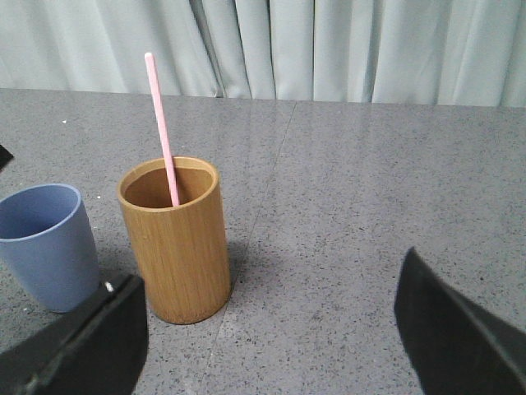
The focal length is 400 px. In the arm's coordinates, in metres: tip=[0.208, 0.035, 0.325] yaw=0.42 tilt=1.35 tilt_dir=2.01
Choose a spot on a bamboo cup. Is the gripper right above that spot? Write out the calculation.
Bamboo cup: pixel (177, 242)
Spot straight below the gripper: below the picture
Error right in the picture: about -0.079 m
Error up in the picture: about 0.160 m
Picture right, in the arm's axes = (cos(yaw), sin(yaw)) = (cos(0.42), sin(0.42)) = (0.913, 0.408)
Picture up, in the arm's axes = (-sin(yaw), cos(yaw)) = (-0.408, 0.913)
Move = error right * picture right + error up * picture up = -0.079 * (0.913, 0.408) + 0.160 * (-0.408, 0.913) = (-0.137, 0.114) m
Goal = tip + move = (0.208, 0.035) + (-0.137, 0.114) = (0.071, 0.149) m
Length of the move = sqrt((-0.137)^2 + 0.114^2) = 0.178 m
Lined up (within 0.02 m)? 0.178 >= 0.02, so no
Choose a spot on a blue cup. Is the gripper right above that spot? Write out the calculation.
Blue cup: pixel (48, 250)
Spot straight below the gripper: below the picture
Error right in the picture: about -0.187 m
Error up in the picture: about 0.168 m
Picture right, in the arm's axes = (cos(yaw), sin(yaw)) = (cos(0.42), sin(0.42)) = (0.913, 0.408)
Picture up, in the arm's axes = (-sin(yaw), cos(yaw)) = (-0.408, 0.913)
Move = error right * picture right + error up * picture up = -0.187 * (0.913, 0.408) + 0.168 * (-0.408, 0.913) = (-0.239, 0.077) m
Goal = tip + move = (0.208, 0.035) + (-0.239, 0.077) = (-0.031, 0.112) m
Length of the move = sqrt((-0.239)^2 + 0.077^2) = 0.251 m
Lined up (within 0.02 m)? 0.251 >= 0.02, so no
